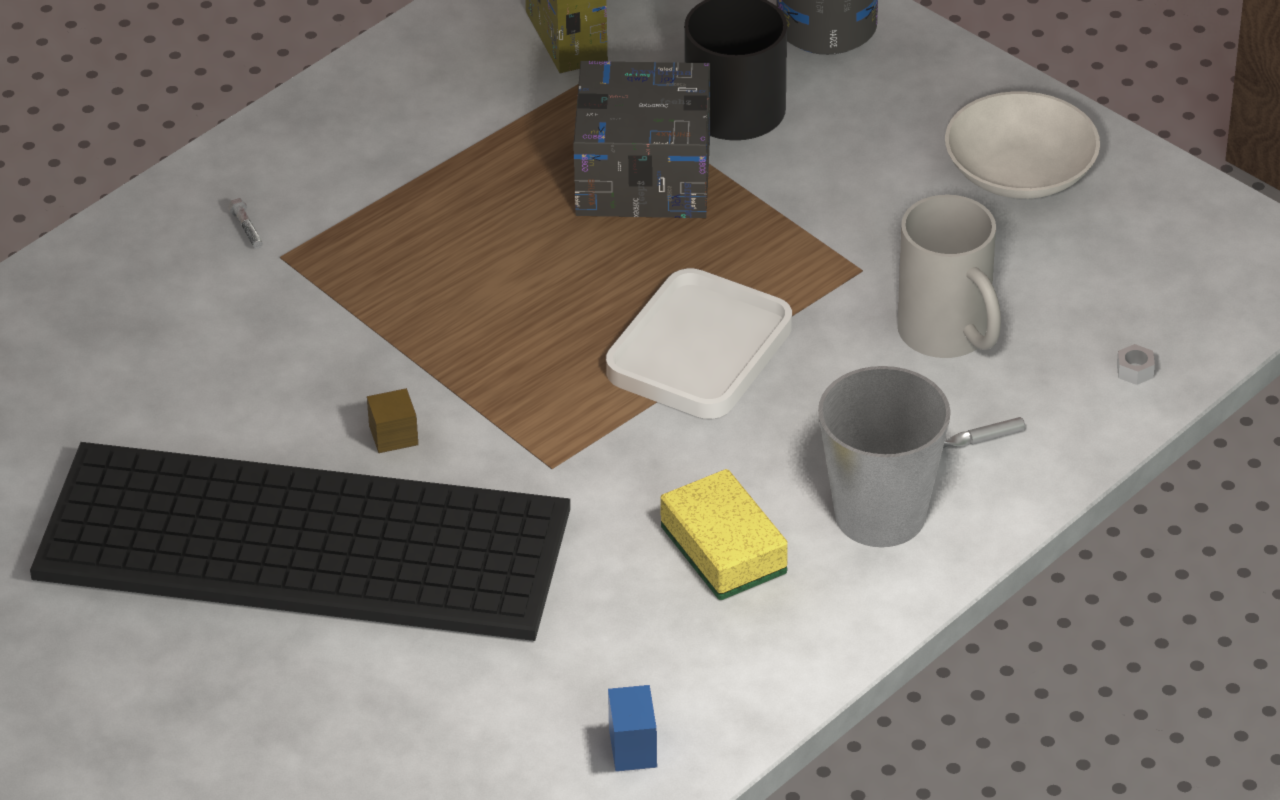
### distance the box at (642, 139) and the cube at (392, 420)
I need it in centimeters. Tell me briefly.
approx 32 cm

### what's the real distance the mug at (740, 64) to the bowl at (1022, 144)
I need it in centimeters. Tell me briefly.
About 23 cm.

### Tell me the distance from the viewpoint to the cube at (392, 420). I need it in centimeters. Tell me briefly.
295 cm or so.

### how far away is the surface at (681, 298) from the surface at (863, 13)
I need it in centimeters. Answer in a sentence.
My estimate is 33 cm.

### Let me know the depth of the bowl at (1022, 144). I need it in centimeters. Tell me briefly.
320 cm or so.

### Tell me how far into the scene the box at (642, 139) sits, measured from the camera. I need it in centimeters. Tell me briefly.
310 cm, roughly.

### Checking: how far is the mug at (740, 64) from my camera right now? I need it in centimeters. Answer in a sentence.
The depth is 316 cm.

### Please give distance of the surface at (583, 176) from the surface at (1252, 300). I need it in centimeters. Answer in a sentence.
They're about 51 cm apart.

